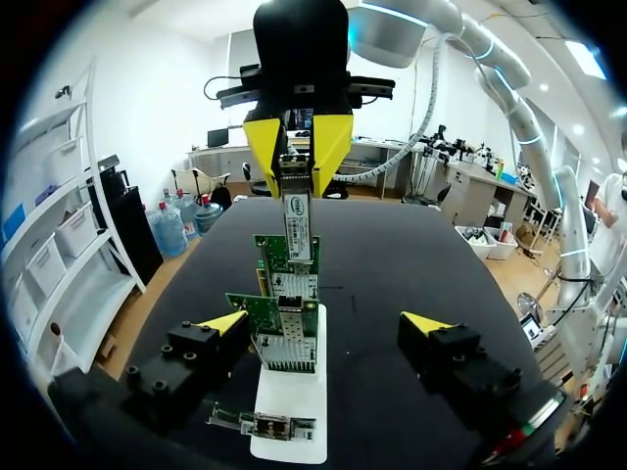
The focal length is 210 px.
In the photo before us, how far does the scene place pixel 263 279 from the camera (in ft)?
0.727

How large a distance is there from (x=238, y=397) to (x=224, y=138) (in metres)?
2.788

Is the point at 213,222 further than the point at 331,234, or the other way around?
the point at 213,222

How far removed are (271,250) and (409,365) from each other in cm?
22.8

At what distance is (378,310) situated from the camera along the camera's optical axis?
0.985 feet

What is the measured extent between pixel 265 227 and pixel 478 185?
1906 millimetres

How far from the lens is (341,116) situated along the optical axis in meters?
0.119

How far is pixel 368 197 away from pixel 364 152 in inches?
24.74

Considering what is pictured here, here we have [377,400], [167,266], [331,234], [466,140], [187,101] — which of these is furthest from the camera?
[466,140]

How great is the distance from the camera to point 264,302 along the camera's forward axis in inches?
5.19

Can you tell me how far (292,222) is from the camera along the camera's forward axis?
121mm

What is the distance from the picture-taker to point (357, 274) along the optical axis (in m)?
0.371

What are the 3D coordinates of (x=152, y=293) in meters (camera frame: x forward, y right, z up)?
(1.115, -1.286, -0.405)

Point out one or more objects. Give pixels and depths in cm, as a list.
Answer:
- optical module (297, 226): 12.2 cm
- network cards (269, 313): 13.8 cm

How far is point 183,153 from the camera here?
2007 mm

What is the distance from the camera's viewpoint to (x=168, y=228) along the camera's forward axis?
1.374m

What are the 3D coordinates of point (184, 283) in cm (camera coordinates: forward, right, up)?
(32.0, -26.2, -8.3)

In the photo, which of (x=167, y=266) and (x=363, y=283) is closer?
(x=363, y=283)
